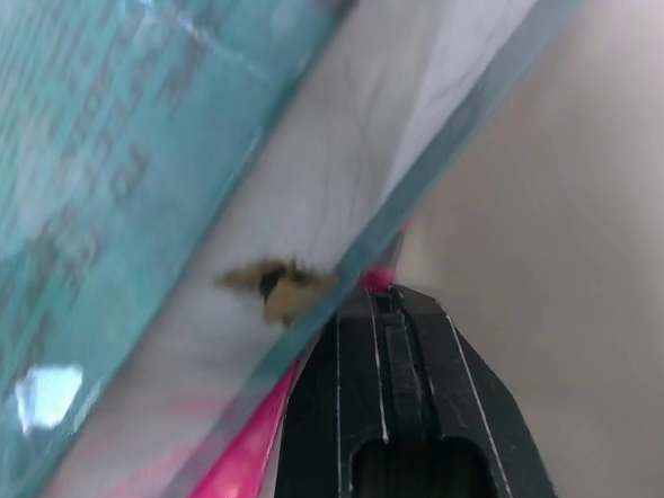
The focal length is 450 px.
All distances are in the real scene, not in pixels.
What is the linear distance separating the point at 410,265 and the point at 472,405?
4.4 centimetres

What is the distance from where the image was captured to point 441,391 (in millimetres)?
61

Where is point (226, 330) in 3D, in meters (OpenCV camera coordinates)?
(-0.017, 0.013, 0.071)

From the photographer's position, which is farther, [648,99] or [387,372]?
[648,99]

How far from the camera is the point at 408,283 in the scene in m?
0.100

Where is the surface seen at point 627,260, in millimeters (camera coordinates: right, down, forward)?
(59, 2, 87)

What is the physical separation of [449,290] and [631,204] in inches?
1.57

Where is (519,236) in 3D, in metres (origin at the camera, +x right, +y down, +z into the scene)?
(0.040, -0.003, 0.094)

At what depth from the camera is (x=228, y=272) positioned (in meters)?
0.067

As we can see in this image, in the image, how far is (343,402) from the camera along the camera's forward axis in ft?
0.197

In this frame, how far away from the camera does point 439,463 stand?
0.058 metres

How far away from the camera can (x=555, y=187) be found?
0.092 metres

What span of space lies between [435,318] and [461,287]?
0.095ft

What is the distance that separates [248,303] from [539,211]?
0.064 m

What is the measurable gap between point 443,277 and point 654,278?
4.0cm

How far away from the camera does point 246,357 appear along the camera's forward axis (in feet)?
0.245

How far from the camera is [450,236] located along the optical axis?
0.322ft

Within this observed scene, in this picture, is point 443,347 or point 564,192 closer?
point 443,347

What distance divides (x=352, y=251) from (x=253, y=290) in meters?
0.017

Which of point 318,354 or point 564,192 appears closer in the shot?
point 318,354

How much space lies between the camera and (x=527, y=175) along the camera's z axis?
94 millimetres
